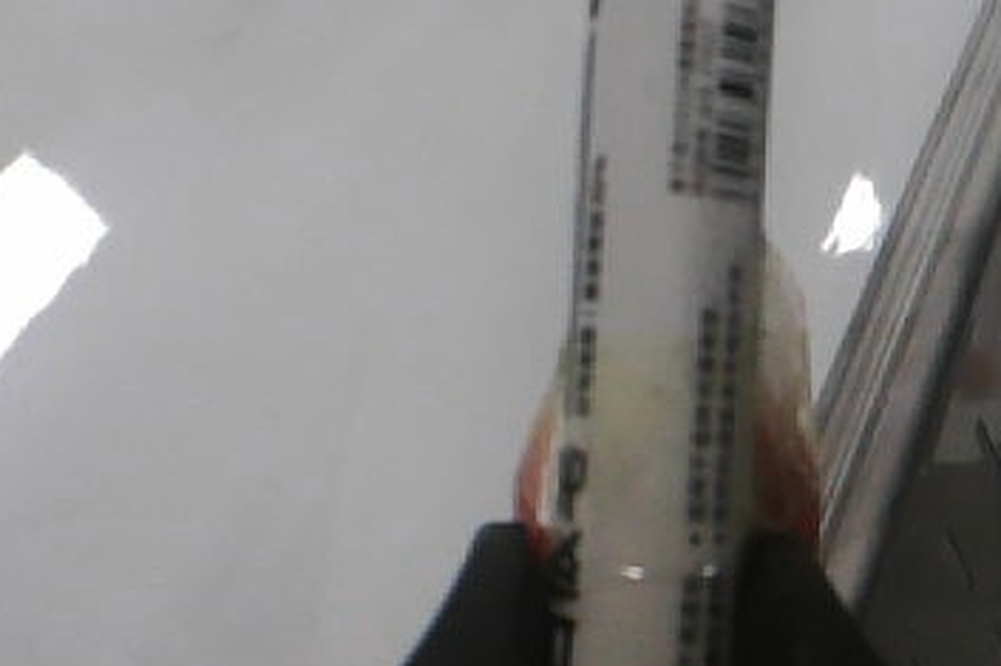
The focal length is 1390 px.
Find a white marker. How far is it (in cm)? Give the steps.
Location: (647, 491)
Opposite edges: (568, 339), (752, 354)
Size in pixels = √((752 − 568)² + (354 − 339)²) = 185 px
True size ≈ 1.3 cm
Distance = focal length × true size / size in pixels = 1390 × 1.3 / 185 = 9.8 cm
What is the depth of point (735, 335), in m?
0.100
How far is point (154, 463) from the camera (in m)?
0.217
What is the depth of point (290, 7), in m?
0.274
